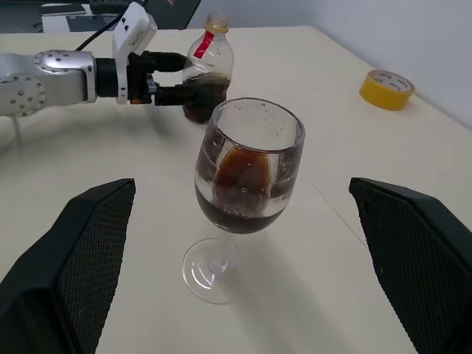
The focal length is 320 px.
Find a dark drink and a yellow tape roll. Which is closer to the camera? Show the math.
Dark drink: at (211, 86), depth: about 41.4 cm
Yellow tape roll: at (386, 90), depth: about 57.6 cm
Compare the depths: 41.4 < 57.6
Closer: dark drink
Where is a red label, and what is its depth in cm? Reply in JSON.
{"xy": [209, 35], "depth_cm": 39.1}
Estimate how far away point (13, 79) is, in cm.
32.1
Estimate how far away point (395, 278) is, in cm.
7.9
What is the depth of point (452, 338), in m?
0.062
